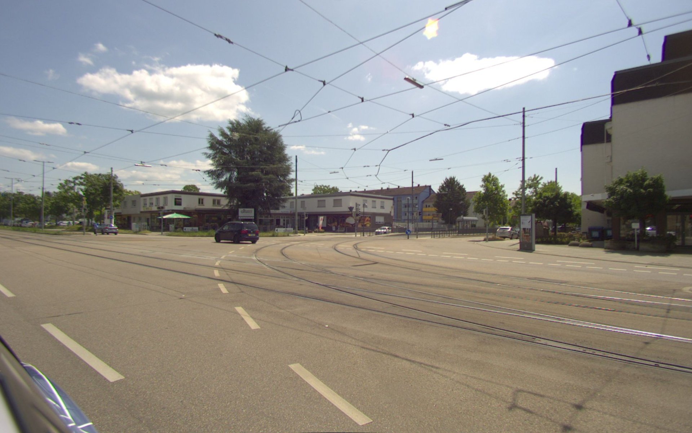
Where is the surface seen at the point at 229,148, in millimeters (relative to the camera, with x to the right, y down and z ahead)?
(-17700, -10322, 57299)

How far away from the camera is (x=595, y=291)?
330 inches

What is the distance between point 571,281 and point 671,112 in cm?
2302

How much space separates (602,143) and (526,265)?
107 feet

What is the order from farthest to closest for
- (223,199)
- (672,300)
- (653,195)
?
(223,199) > (653,195) > (672,300)

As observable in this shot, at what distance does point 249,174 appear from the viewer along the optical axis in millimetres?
53327

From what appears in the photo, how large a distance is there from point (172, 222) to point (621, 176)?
224 ft

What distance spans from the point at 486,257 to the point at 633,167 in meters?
16.2

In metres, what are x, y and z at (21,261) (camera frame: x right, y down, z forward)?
(-12.44, 1.73, 14.03)

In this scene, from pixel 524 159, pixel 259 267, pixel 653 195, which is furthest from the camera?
pixel 524 159

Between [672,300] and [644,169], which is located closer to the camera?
[672,300]

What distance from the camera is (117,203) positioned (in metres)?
72.9

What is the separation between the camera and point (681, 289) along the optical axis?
8.60m

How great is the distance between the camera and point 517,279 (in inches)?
394

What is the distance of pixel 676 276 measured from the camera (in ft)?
37.5

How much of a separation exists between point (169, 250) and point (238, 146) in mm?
38543

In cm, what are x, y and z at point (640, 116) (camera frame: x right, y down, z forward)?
(2099, -671, 2520)

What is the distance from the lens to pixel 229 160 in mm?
53867

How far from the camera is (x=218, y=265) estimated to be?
43.4 ft

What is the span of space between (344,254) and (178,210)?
52449 mm

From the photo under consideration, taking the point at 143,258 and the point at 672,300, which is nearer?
the point at 672,300

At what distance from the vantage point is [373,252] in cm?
2006
